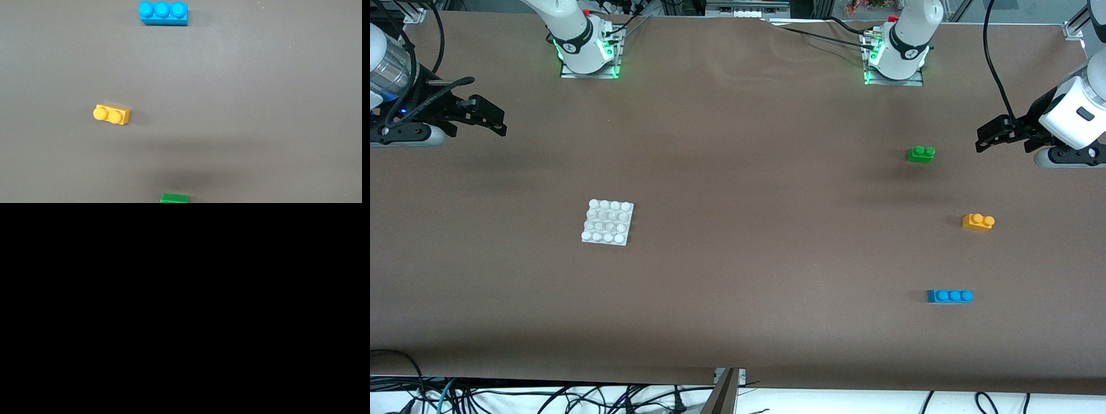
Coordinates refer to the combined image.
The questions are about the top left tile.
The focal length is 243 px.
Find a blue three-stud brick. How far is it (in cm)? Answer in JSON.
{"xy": [163, 13], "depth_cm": 46.9}
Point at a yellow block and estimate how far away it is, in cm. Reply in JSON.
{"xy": [111, 114], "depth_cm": 50.9}
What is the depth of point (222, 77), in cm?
53.8
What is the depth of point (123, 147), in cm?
57.0
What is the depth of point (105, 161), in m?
0.576
